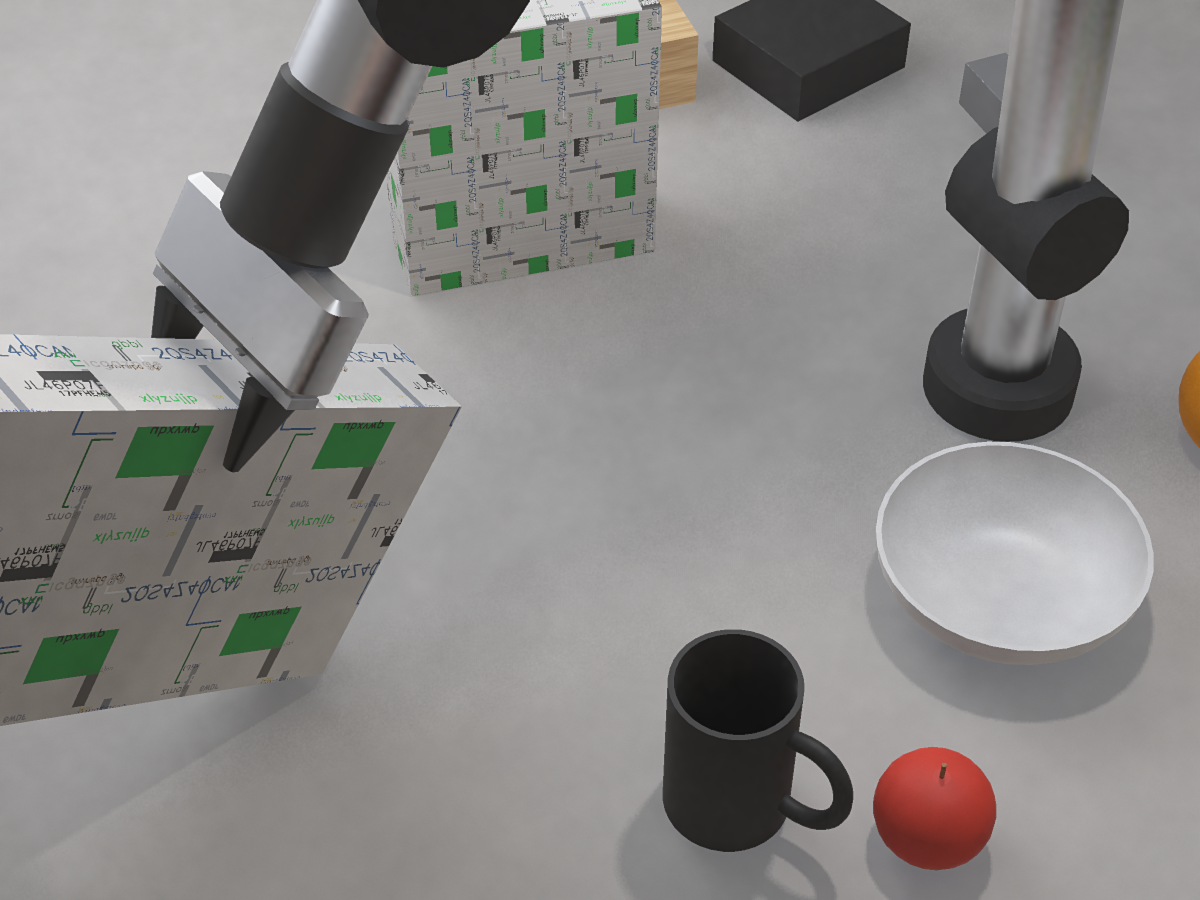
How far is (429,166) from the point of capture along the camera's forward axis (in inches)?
47.42

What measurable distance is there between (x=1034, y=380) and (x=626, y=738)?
0.345 meters

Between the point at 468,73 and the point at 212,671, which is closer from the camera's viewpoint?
the point at 212,671

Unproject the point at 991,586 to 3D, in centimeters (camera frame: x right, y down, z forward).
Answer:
(22.2, 7.8, 110.5)

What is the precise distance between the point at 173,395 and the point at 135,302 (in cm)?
44.5

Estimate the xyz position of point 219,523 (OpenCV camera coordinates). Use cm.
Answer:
(-17.8, 3.4, 91.0)

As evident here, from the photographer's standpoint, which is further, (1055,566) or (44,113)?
(44,113)

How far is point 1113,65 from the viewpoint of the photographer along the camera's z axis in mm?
1454

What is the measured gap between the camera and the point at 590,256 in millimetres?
1295

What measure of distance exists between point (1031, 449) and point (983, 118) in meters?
0.364

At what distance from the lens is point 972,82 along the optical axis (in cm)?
139.4

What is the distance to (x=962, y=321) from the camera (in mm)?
1211

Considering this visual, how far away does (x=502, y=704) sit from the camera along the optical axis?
1053 mm

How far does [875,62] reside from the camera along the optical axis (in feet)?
4.668

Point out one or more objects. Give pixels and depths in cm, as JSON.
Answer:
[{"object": "box", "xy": [809, 49], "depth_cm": 139.9}, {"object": "bowl", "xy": [1013, 552], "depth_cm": 112.2}]

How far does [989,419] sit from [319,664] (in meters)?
0.427

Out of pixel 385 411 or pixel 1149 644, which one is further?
pixel 1149 644

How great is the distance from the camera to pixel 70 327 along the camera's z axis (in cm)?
125.7
